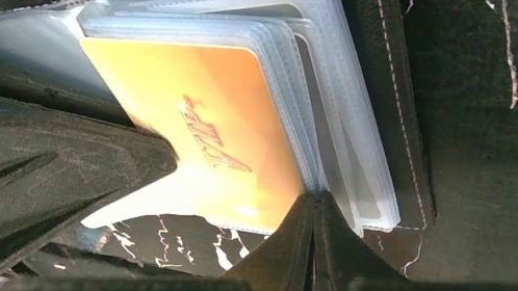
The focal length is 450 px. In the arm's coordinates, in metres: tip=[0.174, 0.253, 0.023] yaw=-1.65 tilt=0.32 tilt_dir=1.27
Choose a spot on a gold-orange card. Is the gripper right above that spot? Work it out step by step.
Gold-orange card: at (190, 90)
Going straight down, the gripper lands at: (324, 172)
Error right in the image ≈ -0.033 m
Error up in the image ≈ 0.041 m
Image right, in the arm's axes = (cos(yaw), sin(yaw)) = (cos(-1.65), sin(-1.65)) = (-0.079, -0.997)
Image up, in the arm's axes = (-sin(yaw), cos(yaw)) = (0.997, -0.079)
Move = error right · image right + error up · image up = -0.033 · (-0.079, -0.997) + 0.041 · (0.997, -0.079) = (0.043, 0.030) m
New position = tip + move = (0.174, 0.253) + (0.043, 0.030) = (0.217, 0.283) m
Distance to move = √(0.043² + 0.030²) = 0.052 m
Lined up (within 0.02 m)? 0.052 ≥ 0.02, so no
